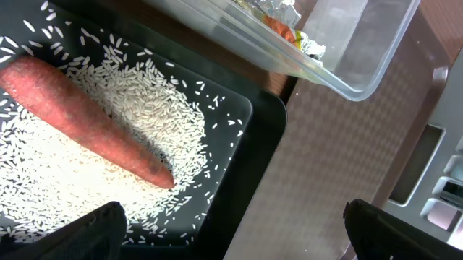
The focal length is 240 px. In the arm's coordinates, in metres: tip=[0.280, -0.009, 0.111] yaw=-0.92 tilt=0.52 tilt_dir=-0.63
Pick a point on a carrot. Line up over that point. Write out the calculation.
Carrot: at (34, 82)
Going straight down, the gripper lands at: (162, 132)
Error right in the image ~ -0.070 m
Error up in the image ~ 0.046 m
Image right, in the arm's axes = (cos(yaw), sin(yaw)) = (cos(-0.92), sin(-0.92)) = (0.606, -0.796)
Image up, in the arm's axes = (-sin(yaw), cos(yaw)) = (0.796, 0.606)
Move = error right * image right + error up * image up = -0.070 * (0.606, -0.796) + 0.046 * (0.796, 0.606) = (-0.006, 0.084) m
Target = tip + move = (0.280, -0.009) + (-0.006, 0.084) = (0.274, 0.075) m
Distance to move = sqrt((-0.006)**2 + 0.084**2) = 0.084 m
Lined up before the move (within 0.02 m)? 0.084 >= 0.02, so no
